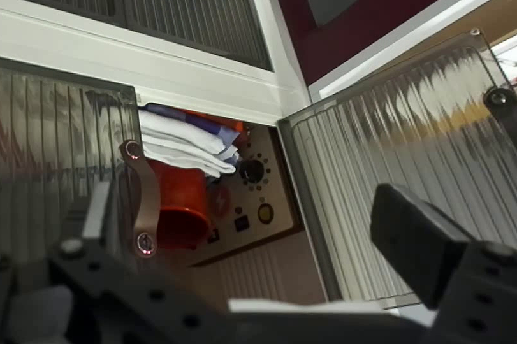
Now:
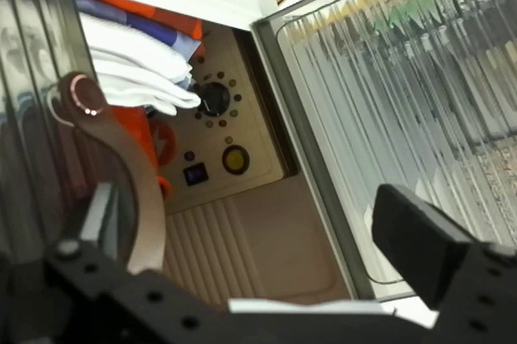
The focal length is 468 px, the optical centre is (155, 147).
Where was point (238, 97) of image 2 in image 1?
[268, 170]
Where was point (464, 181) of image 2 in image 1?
hidden
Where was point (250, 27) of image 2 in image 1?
[276, 124]
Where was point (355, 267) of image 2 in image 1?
[335, 290]
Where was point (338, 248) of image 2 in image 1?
[324, 276]
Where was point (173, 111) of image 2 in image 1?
[217, 175]
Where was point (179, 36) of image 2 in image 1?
[222, 128]
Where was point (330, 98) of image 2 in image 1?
[325, 172]
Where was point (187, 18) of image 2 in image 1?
[225, 119]
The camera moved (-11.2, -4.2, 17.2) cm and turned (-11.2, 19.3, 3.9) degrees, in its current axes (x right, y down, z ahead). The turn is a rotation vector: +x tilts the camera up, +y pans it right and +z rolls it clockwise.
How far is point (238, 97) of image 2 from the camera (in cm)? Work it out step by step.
Match in image 1: (268, 170)
Lens distortion: small
With the camera's turn undone = (268, 170) rotated by (11.2, -19.3, -3.9) degrees = (106, 75)
Parallax in x = 106 − 238 = -132 px
Pixels from centre = 106 − 155 = -49 px
Depth = (focal length × move right − pixels from centre × move ahead) ÷ parallax = (468 × (-11.2) − (-49) × 17.2) ÷ (-132) = (-5241.6 − (-842.8)) ÷ (-132) = -4398.8 ÷ (-132) = 33.3 cm
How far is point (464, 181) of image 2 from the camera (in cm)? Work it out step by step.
Match in image 1: hidden, so can't triangulate
Estimated depth ≈ 28.2 cm
